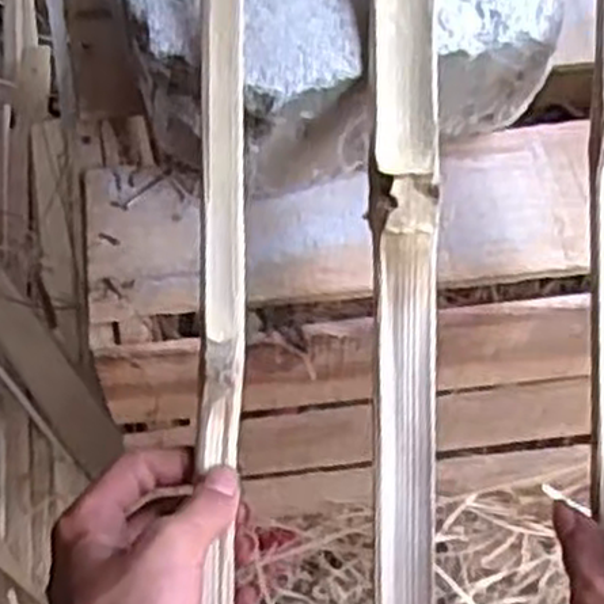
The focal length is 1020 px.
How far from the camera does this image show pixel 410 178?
436 mm

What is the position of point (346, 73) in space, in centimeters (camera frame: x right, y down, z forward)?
(1.9, -10.1, 45.5)

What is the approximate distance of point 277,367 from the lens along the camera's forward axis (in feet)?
1.714

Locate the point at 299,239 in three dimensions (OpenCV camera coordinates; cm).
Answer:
(-0.2, -3.2, 51.6)

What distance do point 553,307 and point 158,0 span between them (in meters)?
0.244

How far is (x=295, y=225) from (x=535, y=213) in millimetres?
123

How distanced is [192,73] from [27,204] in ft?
1.360

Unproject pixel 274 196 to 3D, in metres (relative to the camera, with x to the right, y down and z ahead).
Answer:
(-0.014, -0.055, 0.525)

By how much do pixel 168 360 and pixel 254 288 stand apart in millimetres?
57

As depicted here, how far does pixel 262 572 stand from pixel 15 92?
0.452 m

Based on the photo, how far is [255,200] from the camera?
1.720ft

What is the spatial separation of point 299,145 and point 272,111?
3.5 cm

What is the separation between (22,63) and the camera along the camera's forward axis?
877mm

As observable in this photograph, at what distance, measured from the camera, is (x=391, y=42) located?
0.453 m

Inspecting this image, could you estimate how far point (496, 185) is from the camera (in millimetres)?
541

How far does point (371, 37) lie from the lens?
0.454 metres

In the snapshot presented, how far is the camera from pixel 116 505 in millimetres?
411

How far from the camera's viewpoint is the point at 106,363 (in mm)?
500
